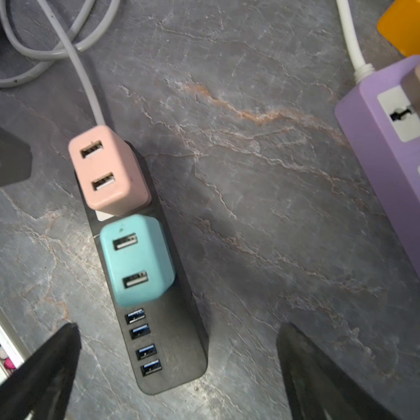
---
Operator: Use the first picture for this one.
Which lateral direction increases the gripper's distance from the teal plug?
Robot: right
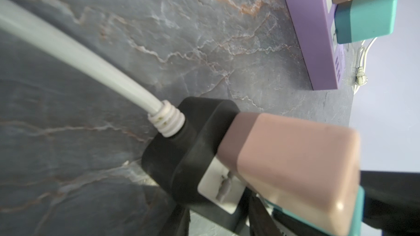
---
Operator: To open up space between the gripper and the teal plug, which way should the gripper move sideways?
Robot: left
